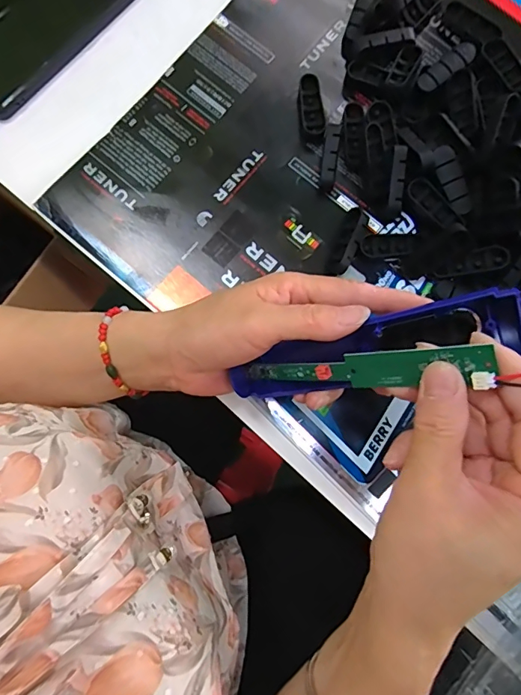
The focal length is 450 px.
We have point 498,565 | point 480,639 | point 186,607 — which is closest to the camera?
point 498,565

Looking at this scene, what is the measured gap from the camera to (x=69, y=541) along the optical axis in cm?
20.6

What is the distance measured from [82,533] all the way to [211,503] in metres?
0.19

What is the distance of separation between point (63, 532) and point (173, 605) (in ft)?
0.21

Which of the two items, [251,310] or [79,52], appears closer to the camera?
[251,310]

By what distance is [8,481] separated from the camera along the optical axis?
0.20m

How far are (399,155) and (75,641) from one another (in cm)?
32.7

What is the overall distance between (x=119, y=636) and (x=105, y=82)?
36.3 cm

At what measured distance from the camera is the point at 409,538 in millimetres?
185

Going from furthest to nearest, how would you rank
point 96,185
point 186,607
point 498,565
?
1. point 96,185
2. point 186,607
3. point 498,565

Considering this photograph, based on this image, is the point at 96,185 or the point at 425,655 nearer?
the point at 425,655

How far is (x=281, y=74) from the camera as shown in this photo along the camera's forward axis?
1.136 ft

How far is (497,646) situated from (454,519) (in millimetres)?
158

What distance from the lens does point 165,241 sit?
12.91 inches

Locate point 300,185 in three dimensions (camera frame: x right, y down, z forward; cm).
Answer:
(3.0, -12.1, 33.6)

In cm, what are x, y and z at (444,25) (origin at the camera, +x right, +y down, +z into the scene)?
(14.1, -24.7, 34.7)

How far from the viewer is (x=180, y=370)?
10.09 inches

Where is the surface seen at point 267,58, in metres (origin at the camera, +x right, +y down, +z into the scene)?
(0.006, -0.224, 0.349)

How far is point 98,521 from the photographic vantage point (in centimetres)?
22.0

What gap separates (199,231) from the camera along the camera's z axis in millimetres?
330

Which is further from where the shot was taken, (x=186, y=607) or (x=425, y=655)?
(x=186, y=607)

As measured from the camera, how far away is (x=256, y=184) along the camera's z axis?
0.34 meters

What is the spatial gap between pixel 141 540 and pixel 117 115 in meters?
0.30
